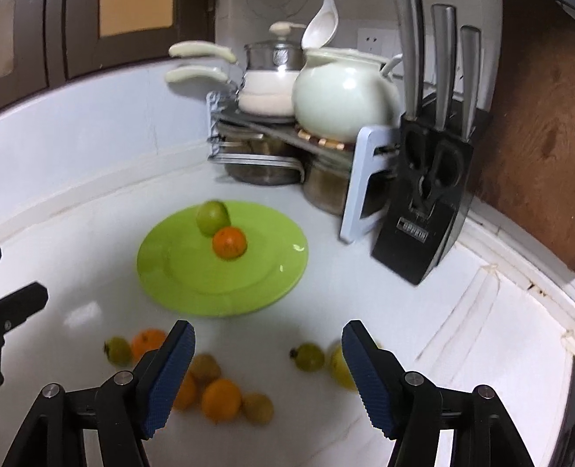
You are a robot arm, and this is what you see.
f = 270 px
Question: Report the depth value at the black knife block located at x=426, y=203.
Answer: 0.283 metres.

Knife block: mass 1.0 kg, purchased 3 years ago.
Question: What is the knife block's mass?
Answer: 1.0 kg

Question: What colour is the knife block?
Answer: Black

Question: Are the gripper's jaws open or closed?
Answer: Open

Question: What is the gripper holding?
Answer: The gripper isn't holding anything.

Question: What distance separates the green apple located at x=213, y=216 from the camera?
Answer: 0.353 metres.

